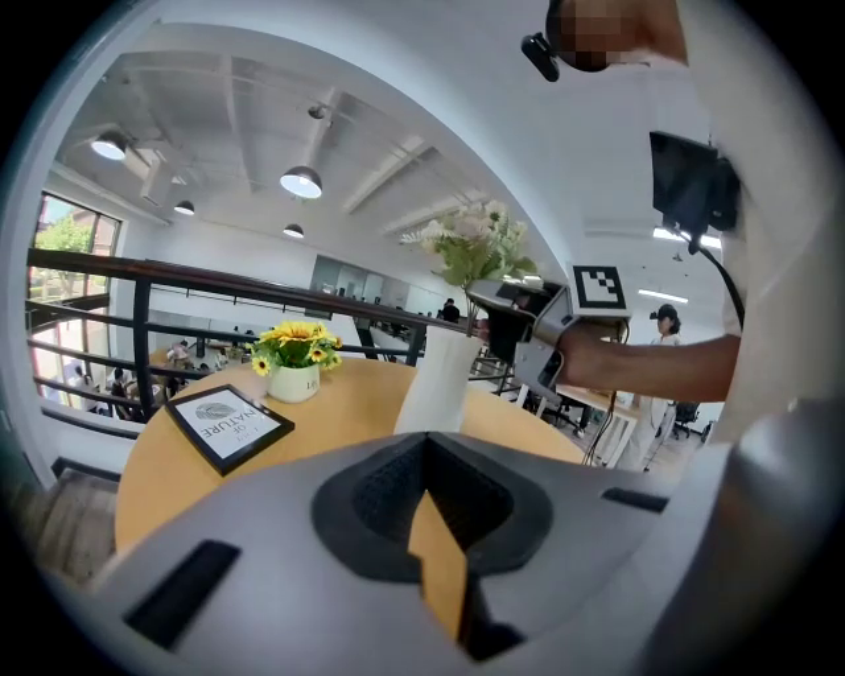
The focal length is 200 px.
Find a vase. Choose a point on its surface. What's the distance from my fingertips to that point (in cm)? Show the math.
Where the fingertips would meet: at (436, 430), depth ≈ 11.0 cm
Vase: at (432, 407), depth ≈ 22.5 cm
Forward = object depth - fingertip depth = 22.5 - 11.0 = 11.5 cm
Right of the fingertips ≈ 0.4 cm
Down from the fingertips ≈ 2.7 cm
Distance = √(forward² + right² + down²) = √(11.5² + 0.4² + 2.7²) = 11.8 cm
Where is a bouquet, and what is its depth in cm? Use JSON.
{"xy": [295, 343], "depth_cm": 34.4}
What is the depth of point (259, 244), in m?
3.967
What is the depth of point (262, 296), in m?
0.614
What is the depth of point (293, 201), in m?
3.878
